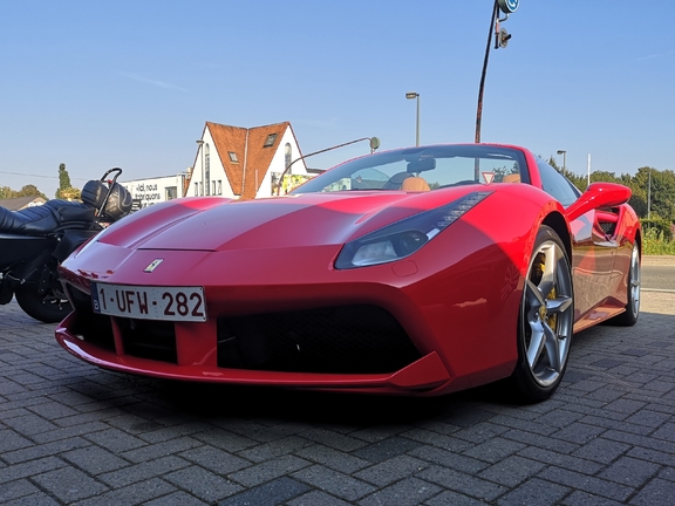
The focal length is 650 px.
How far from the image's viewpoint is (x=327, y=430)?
7.54 ft

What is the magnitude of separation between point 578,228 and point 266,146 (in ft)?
147

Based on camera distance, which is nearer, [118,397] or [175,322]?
[175,322]

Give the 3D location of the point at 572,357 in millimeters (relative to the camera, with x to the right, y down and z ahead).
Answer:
(1351, 603, 3746)

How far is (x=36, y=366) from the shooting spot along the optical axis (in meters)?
3.43

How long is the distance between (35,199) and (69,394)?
3229 inches

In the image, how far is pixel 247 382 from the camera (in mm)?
2100

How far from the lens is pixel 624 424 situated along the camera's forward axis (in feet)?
7.96

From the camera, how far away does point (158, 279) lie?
88.4 inches

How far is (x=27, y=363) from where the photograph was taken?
3499 mm

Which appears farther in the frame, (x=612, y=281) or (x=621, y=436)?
(x=612, y=281)

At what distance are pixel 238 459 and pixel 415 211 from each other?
1047 mm

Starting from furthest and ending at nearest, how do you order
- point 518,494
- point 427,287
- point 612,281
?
point 612,281
point 427,287
point 518,494

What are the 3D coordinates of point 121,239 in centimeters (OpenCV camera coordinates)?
(-92, -6, 280)

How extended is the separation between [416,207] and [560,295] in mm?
1005

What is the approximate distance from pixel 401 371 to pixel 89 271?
131 cm

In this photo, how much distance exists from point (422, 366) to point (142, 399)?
1265mm

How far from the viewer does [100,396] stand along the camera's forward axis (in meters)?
2.77

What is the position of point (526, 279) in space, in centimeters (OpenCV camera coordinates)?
(73, 10, 251)

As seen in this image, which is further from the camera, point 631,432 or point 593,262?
point 593,262

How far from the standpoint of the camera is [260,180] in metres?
45.9

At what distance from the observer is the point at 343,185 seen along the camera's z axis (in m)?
3.56

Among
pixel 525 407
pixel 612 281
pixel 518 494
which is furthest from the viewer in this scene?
pixel 612 281
